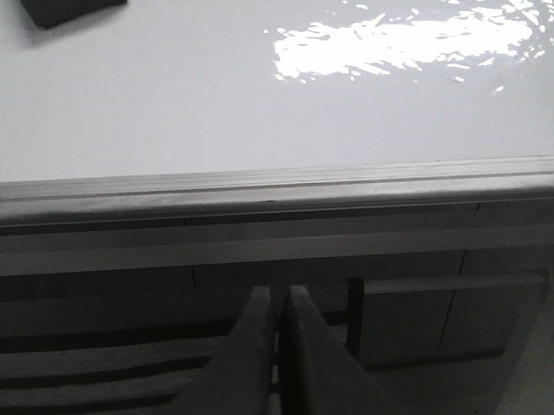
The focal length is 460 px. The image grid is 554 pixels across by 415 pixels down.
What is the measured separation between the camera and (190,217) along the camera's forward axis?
0.814 ft

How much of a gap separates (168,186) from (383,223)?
12.1 centimetres

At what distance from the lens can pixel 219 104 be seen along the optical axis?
25.6cm

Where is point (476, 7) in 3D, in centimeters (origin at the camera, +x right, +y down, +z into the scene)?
(11.6, -11.6, 26.7)

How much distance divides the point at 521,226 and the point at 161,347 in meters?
0.28

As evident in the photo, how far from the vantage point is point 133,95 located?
256 millimetres

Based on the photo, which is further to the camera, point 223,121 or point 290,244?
point 290,244

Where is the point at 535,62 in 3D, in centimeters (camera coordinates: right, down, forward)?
(14.7, -8.2, 26.2)

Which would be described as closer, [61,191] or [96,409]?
[61,191]

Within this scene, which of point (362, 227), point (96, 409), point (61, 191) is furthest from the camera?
point (96, 409)

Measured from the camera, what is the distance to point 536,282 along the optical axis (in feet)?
1.19

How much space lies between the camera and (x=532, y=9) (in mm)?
267

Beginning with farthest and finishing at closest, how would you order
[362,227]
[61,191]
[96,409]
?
[96,409]
[362,227]
[61,191]

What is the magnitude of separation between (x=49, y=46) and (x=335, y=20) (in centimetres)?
16.3

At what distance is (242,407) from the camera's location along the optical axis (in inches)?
2.63

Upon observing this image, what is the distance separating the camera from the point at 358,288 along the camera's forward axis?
1.178ft

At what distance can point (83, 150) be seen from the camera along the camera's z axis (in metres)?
0.25

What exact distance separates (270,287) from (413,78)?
180 millimetres

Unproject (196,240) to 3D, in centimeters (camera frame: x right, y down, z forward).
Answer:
(-4.6, 1.9, 26.9)

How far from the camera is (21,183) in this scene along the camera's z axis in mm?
244

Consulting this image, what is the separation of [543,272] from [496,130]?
15.9 centimetres

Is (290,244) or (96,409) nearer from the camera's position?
(290,244)

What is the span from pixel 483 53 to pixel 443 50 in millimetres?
22
